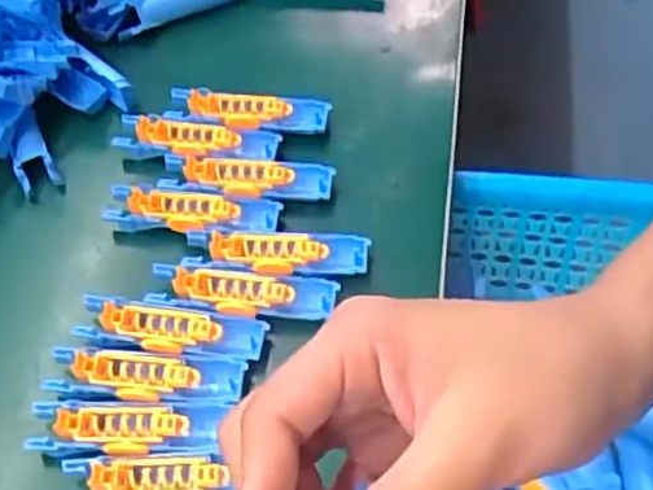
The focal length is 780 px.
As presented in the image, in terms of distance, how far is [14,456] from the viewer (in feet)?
0.980

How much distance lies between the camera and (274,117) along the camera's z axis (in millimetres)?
369

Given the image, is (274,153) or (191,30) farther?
(191,30)

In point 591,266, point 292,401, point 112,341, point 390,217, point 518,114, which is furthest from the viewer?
point 518,114

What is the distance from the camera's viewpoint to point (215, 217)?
1.115 feet

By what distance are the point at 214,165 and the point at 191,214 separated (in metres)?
0.027

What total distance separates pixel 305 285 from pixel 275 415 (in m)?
0.124

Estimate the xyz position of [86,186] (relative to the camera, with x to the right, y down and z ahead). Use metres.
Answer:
(-0.117, -0.029, 0.380)

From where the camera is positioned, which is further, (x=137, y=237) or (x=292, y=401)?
(x=137, y=237)

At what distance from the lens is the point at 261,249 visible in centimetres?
33.2

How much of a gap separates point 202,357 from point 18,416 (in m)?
0.078

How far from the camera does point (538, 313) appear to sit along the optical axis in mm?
227

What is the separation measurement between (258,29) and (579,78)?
132.9 centimetres

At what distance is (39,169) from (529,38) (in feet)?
4.330

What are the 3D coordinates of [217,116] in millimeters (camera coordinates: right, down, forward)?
(-52, -61, 372)

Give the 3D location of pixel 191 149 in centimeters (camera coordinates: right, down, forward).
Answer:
(-6.2, -4.4, 35.8)

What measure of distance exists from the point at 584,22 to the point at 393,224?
1402 millimetres

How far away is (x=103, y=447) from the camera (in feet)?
0.943

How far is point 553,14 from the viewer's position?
5.118 ft

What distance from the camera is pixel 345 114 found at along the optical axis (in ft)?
1.253

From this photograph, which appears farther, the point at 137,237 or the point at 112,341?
the point at 137,237

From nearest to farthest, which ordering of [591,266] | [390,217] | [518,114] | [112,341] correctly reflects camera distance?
[112,341] < [390,217] < [591,266] < [518,114]

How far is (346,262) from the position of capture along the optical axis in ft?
1.077
